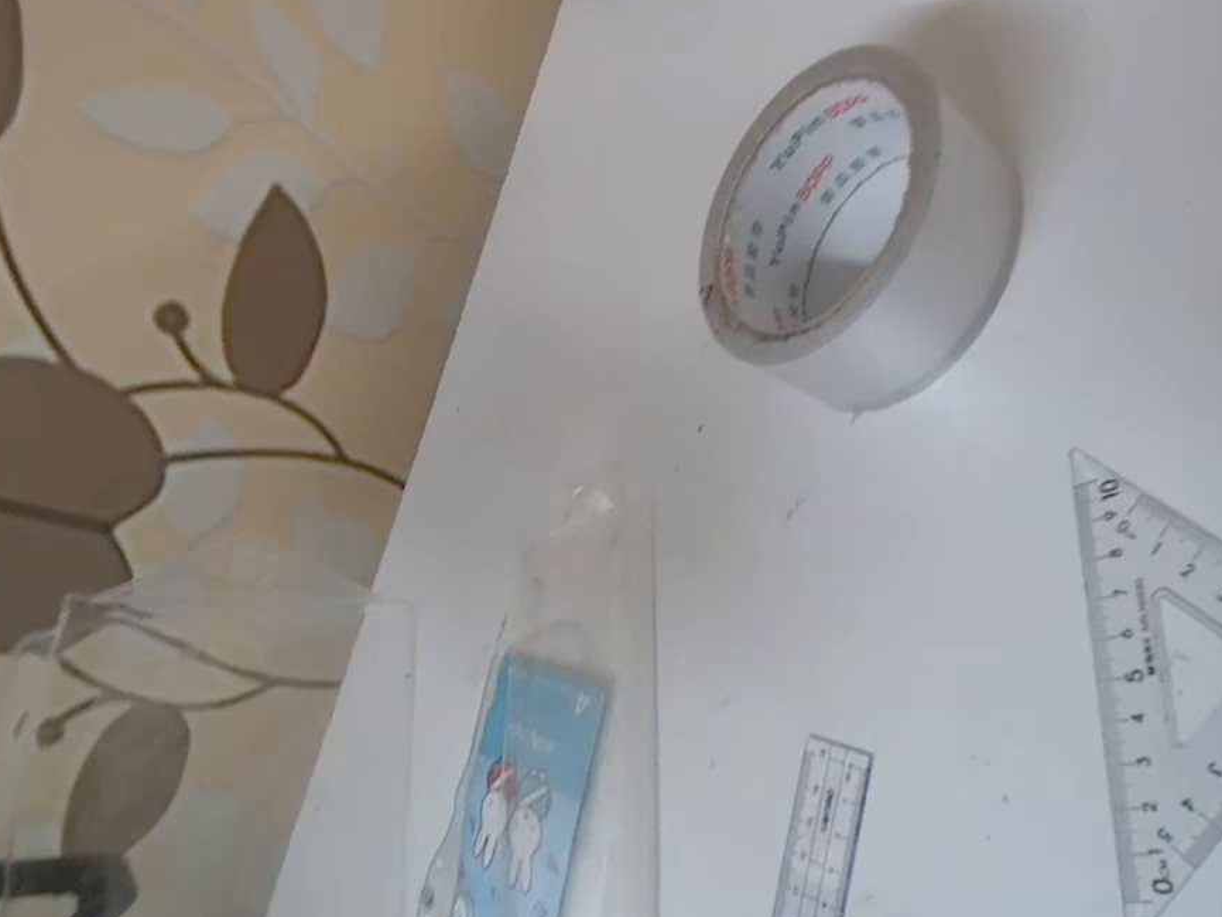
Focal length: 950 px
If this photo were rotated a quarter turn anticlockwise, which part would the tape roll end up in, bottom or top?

Top

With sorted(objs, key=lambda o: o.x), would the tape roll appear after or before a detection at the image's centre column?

After

